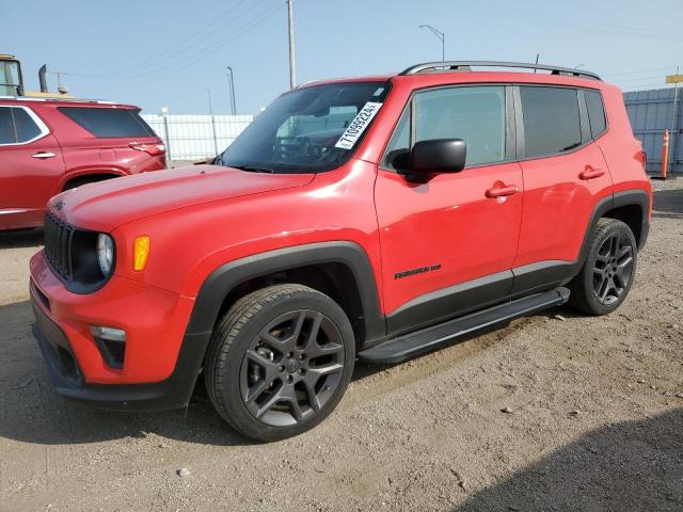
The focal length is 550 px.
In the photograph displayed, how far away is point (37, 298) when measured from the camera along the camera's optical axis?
2.86 meters

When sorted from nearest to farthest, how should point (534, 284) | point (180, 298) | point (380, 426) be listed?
point (180, 298) → point (380, 426) → point (534, 284)

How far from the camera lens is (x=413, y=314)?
311 centimetres

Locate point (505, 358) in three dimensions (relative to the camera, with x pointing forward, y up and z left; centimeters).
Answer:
(369, -70, -111)

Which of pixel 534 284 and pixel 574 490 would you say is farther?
pixel 534 284

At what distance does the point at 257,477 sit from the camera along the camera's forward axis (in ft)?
8.25

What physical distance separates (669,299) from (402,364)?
2736 mm

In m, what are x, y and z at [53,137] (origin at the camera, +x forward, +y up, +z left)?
(7.11, 1.55, 3.75)

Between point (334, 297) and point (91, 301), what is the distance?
1.23 m

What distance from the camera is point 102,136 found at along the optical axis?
7.45m

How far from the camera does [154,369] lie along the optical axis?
2.42 metres

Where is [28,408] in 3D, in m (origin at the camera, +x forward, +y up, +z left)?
(3.12, -0.87, 1.79)

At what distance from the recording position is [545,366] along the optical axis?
11.7ft

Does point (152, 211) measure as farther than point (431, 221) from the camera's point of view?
No

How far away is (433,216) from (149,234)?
151cm

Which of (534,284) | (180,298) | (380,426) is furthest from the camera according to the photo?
(534,284)

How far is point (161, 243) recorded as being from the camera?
2.36 meters

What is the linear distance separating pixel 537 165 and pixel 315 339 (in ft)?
6.36

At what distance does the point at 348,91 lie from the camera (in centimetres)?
335

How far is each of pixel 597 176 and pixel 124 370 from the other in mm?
3394

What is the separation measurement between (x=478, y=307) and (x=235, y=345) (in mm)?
1697

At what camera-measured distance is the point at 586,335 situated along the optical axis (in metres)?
4.06

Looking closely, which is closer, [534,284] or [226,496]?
[226,496]
